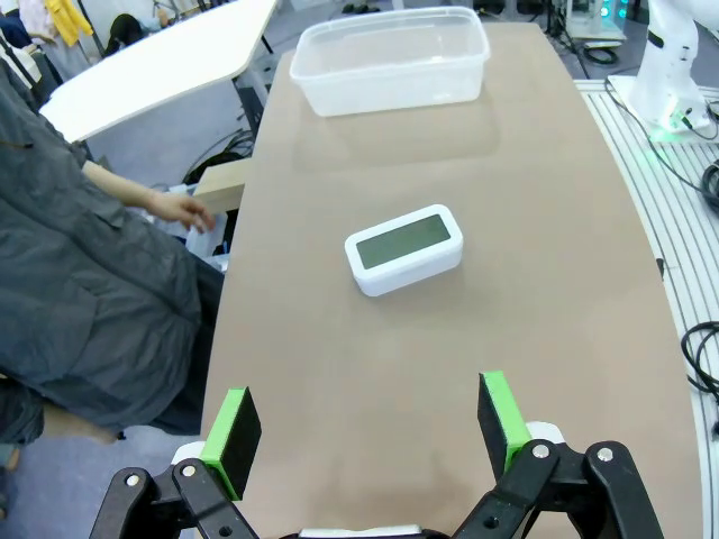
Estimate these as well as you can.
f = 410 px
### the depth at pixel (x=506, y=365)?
43.0 cm

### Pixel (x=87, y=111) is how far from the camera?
103.3 cm

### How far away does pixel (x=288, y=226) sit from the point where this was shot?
59.0 cm

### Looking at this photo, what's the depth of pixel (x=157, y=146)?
246.0 cm

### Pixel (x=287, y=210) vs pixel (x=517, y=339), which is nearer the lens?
Pixel (x=517, y=339)

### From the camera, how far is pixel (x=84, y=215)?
47.0 cm

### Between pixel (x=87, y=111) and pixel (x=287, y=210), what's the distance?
98.6 cm

